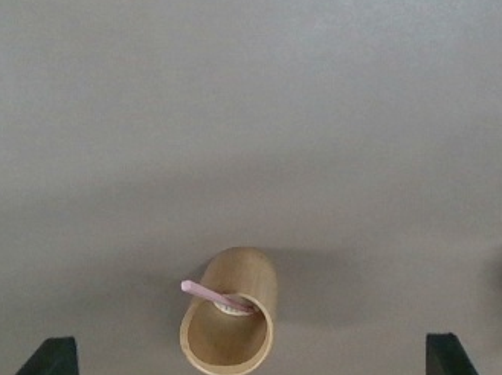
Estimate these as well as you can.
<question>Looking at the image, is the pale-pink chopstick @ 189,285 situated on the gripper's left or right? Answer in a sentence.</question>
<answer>With the gripper as reference, the pale-pink chopstick @ 189,285 sits to the left.</answer>
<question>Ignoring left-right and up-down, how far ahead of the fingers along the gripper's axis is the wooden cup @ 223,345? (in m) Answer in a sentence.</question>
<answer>In the gripper's forward direction, the gap from the tips to the wooden cup @ 223,345 measures 0.375 m.</answer>
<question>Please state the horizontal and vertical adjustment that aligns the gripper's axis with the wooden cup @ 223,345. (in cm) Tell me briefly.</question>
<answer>Move 5.2 cm left and 19.1 cm down.</answer>
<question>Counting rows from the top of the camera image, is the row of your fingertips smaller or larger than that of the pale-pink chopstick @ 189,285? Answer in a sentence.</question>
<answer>The row number is larger for the fingertips.</answer>
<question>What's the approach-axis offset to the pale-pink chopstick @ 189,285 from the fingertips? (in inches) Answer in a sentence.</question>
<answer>The gripper's remaining advance to be level with the pale-pink chopstick @ 189,285 is 12.1 in.</answer>
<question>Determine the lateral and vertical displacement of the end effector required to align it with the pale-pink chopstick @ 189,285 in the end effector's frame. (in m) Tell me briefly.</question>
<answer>Move the gripper 0.071 m left and 0.106 m down.</answer>
